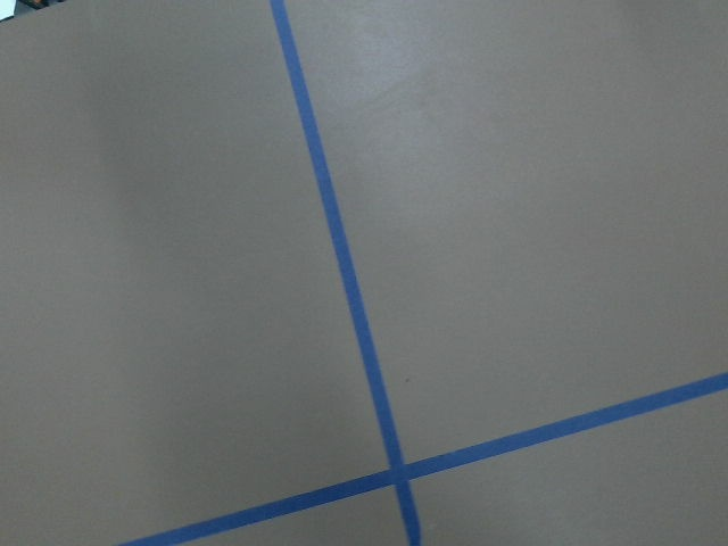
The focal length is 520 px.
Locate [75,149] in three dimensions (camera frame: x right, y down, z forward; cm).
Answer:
(-21.2, -8.9, 38.5)

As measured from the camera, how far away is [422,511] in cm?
34.4

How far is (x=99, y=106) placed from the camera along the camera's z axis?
0.388 m

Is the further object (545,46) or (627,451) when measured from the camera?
(545,46)

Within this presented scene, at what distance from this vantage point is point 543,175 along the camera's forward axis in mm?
364

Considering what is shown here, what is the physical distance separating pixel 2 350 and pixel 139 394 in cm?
10.5

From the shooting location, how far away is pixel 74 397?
365mm

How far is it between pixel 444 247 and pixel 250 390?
6.50 inches

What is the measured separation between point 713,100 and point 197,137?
0.365 m

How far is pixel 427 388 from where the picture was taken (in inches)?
13.88

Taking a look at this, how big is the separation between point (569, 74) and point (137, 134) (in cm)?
31.4

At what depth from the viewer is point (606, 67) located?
14.54 inches

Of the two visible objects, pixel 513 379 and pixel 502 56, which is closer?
pixel 513 379

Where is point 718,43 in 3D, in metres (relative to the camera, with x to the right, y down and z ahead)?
(0.249, -0.160, 0.366)

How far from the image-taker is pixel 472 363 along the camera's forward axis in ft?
1.157

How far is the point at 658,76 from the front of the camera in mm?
366

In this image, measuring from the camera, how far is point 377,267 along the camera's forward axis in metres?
0.363

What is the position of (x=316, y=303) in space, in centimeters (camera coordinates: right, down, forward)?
(-3.3, 2.2, 36.3)

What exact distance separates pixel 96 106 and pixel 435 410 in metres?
0.329

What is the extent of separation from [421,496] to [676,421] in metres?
0.174

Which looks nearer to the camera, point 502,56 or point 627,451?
point 627,451
